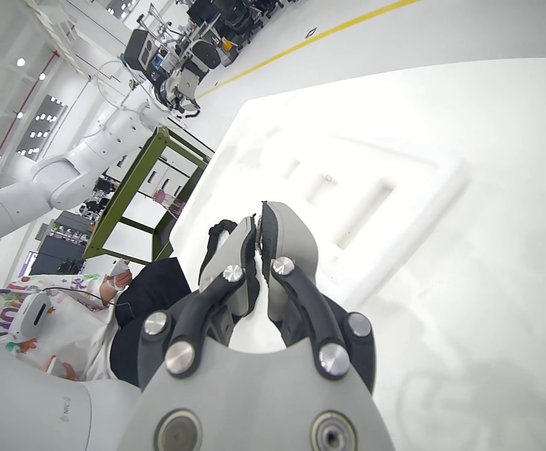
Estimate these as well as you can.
**Question:** How much distance separates the camera from pixel column 376, row 45?
A) 133.0 centimeters B) 259.7 centimeters C) 507.1 centimeters
**Answer:** A) 133.0 centimeters

**Question:** Can you measure pixel column 421, row 306 to pixel column 376, row 45?
A) 183.8 centimeters B) 320.5 centimeters
**Answer:** A) 183.8 centimeters

**Question:** I want to know how far pixel column 337, row 340 is from the camera.
A) 9.5 centimeters B) 6.4 centimeters
**Answer:** B) 6.4 centimeters

**Question:** Find the distance between pixel column 388, row 260 and the camera.
A) 56.6 centimeters B) 22.1 centimeters C) 35.3 centimeters D) 13.8 centimeters
**Answer:** B) 22.1 centimeters

**Question:** How far away does pixel column 109, row 351 sit from the point where this was shot?
A) 72.6 centimeters B) 123.0 centimeters
**Answer:** A) 72.6 centimeters

**Question:** Need the farther of pixel column 421, row 306 and pixel column 232, row 263 from the camera.
A) pixel column 232, row 263 B) pixel column 421, row 306
**Answer:** B) pixel column 421, row 306

